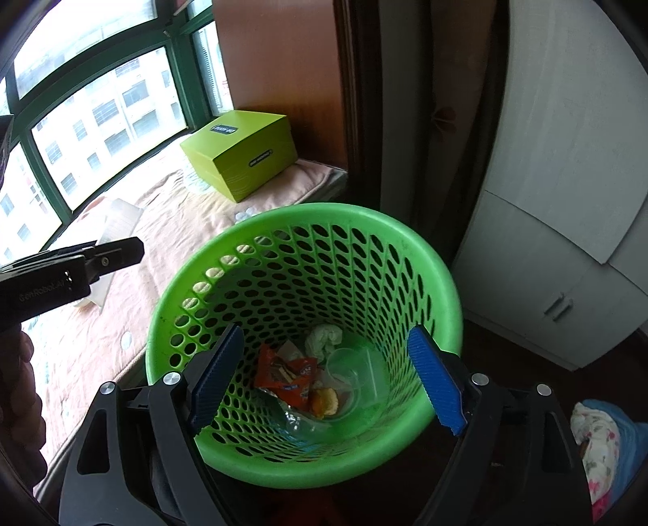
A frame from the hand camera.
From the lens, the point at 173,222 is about 36.8 cm away.
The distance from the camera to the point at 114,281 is 29.6 cm.
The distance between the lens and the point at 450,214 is 67.9 cm.
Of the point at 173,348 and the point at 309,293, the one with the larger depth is the point at 309,293.
